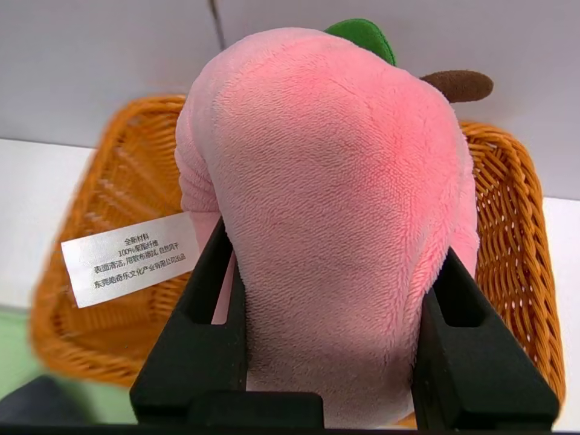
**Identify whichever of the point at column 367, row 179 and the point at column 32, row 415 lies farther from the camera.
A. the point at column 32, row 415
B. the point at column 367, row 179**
A.

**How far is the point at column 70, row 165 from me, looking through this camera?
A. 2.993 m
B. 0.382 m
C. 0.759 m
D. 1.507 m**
B.

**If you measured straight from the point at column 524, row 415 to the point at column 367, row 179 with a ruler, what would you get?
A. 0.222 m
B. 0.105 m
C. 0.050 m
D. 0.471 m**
C.

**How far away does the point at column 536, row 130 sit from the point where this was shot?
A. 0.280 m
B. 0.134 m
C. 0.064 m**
A.

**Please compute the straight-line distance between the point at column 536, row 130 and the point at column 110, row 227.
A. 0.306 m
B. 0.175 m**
A.

